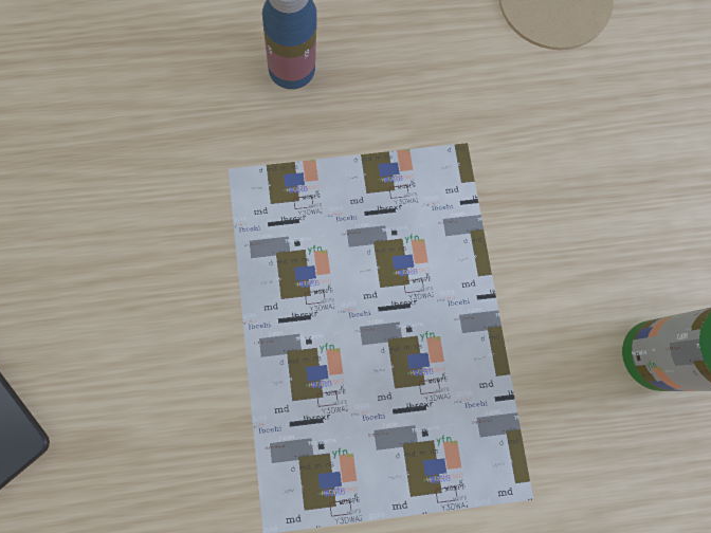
> Give the depth of point (x=436, y=195) relative to the camera. Reply in plain English.
From the lens, point (x=436, y=195) is about 20 in away.
> What's the length of the vector from point (x=153, y=435) to point (x=436, y=195)? Reply in plain English.
Point (x=153, y=435) and point (x=436, y=195) sit about 12 in from each other.
> Next, the distance between point (x=142, y=214) and point (x=332, y=477). Reply in plain English.
Taking depth into account, point (x=142, y=214) and point (x=332, y=477) are 10 in apart.
> From this vantage point, how far off is point (x=153, y=435)? Reply in plain English.
Point (x=153, y=435) lies at roughly 18 in from the camera.
> Determine whether point (x=480, y=485) is positioned at a distance of less than 8 in from the camera. Reply YES or NO.
NO
> If I'm looking through this camera, how far away is point (x=422, y=254)? Reply in plain English.
Point (x=422, y=254) sits 20 in from the camera.
> What's the depth of point (x=332, y=477) in this frame? Reply in plain English.
Along the camera's viewing axis, point (x=332, y=477) is 18 in out.
> I'm wondering how far point (x=422, y=254) is from point (x=72, y=389). Reply in plain English.
Taking depth into account, point (x=72, y=389) and point (x=422, y=254) are 12 in apart.
